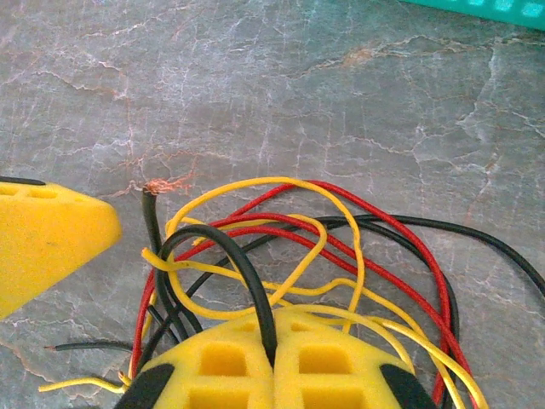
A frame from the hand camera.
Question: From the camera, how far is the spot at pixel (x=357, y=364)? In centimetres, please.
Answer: From where the picture was taken, the spot at pixel (x=357, y=364) is about 6.5 cm away.

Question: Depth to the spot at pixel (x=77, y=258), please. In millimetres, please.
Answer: The camera is separated from the spot at pixel (x=77, y=258) by 133 mm.

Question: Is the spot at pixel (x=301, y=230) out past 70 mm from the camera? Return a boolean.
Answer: True

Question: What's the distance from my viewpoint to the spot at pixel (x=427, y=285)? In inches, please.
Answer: Relative to the camera, the spot at pixel (x=427, y=285) sits at a depth of 5.6 in.

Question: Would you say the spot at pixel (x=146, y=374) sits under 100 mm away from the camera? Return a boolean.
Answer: True

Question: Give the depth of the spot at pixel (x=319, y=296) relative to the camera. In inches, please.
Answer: The camera is separated from the spot at pixel (x=319, y=296) by 6.1 in.

